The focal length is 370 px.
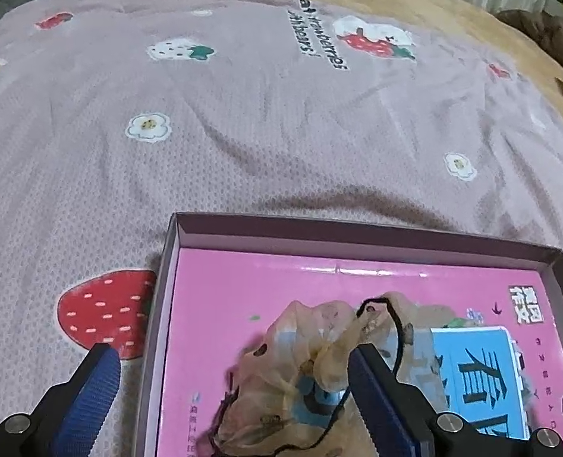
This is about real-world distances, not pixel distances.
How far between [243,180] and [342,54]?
0.27 m

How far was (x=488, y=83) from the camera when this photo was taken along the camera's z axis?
0.48 m

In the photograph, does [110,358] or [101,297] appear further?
[101,297]

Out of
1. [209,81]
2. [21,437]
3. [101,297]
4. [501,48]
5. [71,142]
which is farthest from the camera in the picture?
[501,48]

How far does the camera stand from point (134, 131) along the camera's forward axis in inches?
10.47

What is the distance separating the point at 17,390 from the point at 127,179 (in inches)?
6.17

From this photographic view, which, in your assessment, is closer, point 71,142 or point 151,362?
point 151,362

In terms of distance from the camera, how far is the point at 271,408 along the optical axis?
0.467 feet

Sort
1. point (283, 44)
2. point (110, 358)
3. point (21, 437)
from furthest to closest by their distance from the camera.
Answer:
point (283, 44) > point (110, 358) > point (21, 437)

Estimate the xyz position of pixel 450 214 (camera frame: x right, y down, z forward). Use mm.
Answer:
(134, -12, 269)

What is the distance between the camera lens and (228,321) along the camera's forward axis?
19.4cm

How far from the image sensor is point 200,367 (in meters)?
0.17

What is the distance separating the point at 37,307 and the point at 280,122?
0.751 feet

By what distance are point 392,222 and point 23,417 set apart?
23.9 centimetres

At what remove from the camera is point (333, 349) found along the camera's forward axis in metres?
0.15

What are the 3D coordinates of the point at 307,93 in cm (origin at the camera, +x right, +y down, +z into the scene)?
(2.7, -12.9, 33.6)

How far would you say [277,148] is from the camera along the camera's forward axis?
274 millimetres

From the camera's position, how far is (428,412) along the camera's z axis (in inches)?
3.15

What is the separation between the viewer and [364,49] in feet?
1.46

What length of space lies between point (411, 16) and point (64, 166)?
77.4 centimetres

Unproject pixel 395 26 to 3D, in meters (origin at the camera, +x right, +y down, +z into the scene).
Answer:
(0.210, -0.356, 0.557)

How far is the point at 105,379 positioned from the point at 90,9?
1.852 ft

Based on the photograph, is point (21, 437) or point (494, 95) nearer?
point (21, 437)
